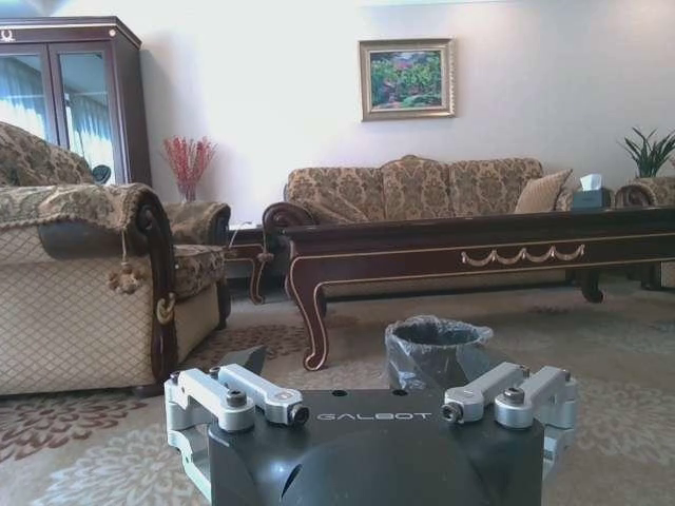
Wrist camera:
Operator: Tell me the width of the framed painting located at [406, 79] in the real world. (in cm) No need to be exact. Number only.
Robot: 79
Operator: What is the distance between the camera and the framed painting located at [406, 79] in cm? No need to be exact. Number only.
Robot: 345
